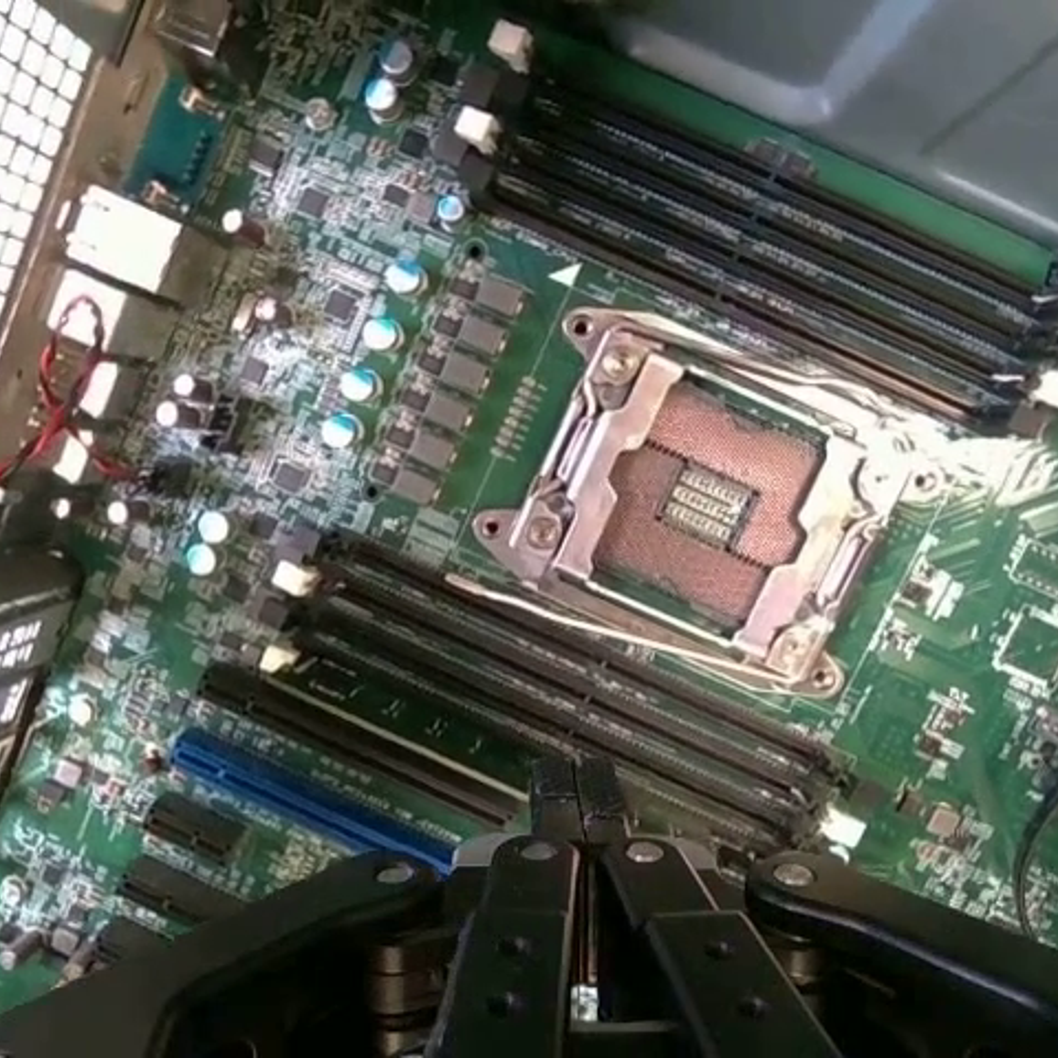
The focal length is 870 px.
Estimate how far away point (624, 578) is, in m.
0.221
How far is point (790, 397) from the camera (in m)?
0.215
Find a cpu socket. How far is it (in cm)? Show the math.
Pixel: (719, 512)
Edge pixels: (560, 427), (865, 566)
Size in pixels = √((865 - 560)² + (566 - 427)²) = 335 px
True size ≈ 8.3 cm
Distance from the camera = focal length · true size / size in pixels = 870 · 8.3 / 335 = 21.6 cm
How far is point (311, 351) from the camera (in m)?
0.223
